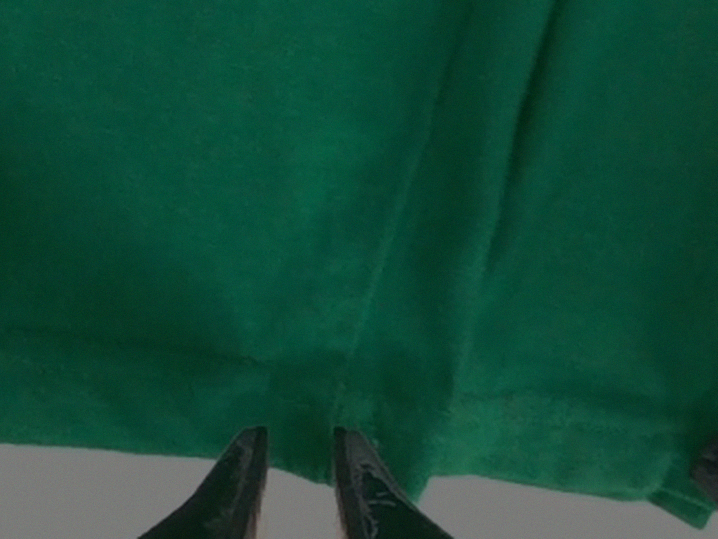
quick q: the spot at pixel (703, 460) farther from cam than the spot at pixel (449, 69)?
yes
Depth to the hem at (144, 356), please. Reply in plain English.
The hem at (144, 356) sits about 145 millimeters away.
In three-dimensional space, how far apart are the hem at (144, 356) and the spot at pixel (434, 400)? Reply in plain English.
I'd say 54 millimeters.
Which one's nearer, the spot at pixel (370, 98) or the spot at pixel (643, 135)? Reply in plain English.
The spot at pixel (370, 98), I think.
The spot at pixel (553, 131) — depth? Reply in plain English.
I'd estimate 154 millimeters.
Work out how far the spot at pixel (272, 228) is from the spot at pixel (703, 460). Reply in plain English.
That's roughly 115 millimeters.
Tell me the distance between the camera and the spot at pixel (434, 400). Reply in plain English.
Looks like 160 millimeters.
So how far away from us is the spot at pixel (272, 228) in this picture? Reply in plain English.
Roughly 144 millimeters.
